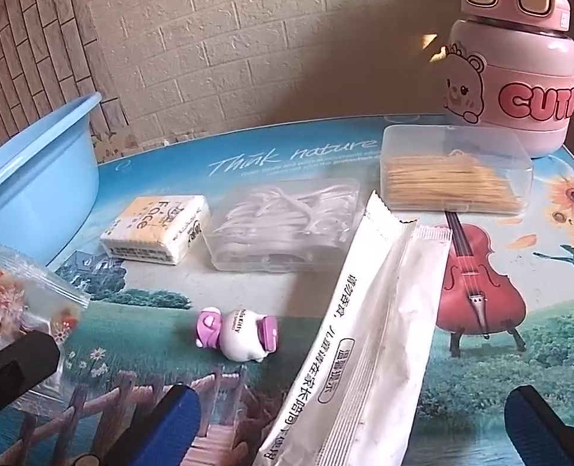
> distance camera the small pink-and-white toy at [237, 328]
[A] 4 inches
[B] 8 inches
[C] 5 inches
C
> What's the z-distance of the long white sachet at [352, 378] from the camera? Roughly is fine.
4 inches.
> depth from camera for the pink bear bottle at [513, 75]
[A] 11 inches
[B] 7 inches
[C] 5 inches
[D] 3 inches
B
> Distance from the toothpick box at [455, 171] to the long white sachet at [352, 378]?
[A] 6 inches
[B] 12 inches
[C] 3 inches
A
